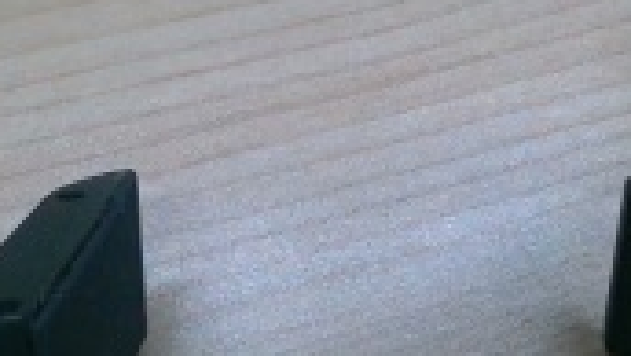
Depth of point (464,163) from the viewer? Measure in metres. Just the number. 0.123
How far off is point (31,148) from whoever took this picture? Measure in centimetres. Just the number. 12.2
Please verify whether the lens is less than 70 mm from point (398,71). no
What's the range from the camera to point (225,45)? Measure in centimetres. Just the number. 13.3
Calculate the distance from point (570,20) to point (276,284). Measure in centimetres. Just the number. 7.0
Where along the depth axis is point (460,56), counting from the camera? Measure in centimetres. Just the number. 13.4
